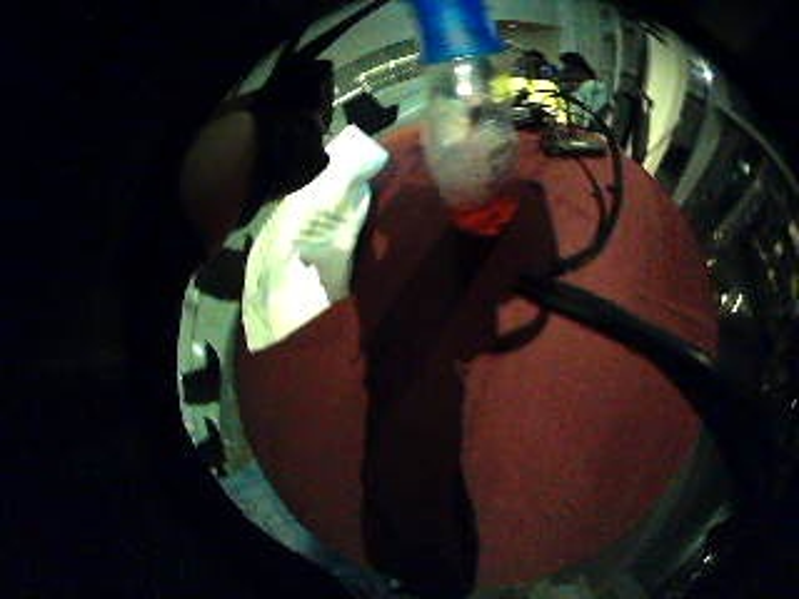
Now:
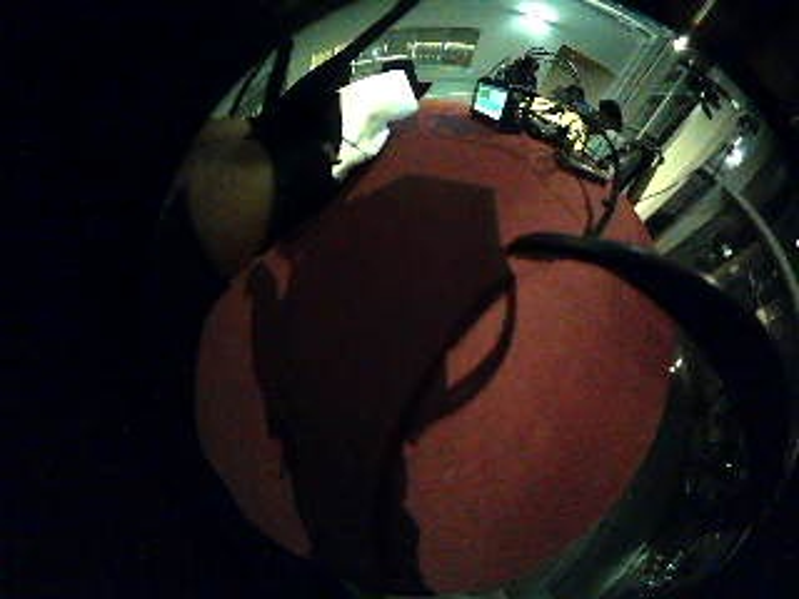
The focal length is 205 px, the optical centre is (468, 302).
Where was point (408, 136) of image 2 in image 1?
[390, 186]
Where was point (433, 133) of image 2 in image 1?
[412, 172]
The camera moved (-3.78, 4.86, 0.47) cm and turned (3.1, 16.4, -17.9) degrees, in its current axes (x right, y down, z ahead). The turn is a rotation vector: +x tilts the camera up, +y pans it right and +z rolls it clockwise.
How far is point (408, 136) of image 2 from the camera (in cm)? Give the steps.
Same point in image 1: (390, 186)
Lens distortion: too large to triangulate
Depth ≈ 22.3 cm
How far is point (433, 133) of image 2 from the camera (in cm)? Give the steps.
Same point in image 1: (412, 172)
Lens distortion: too large to triangulate
Depth ≈ 23.4 cm
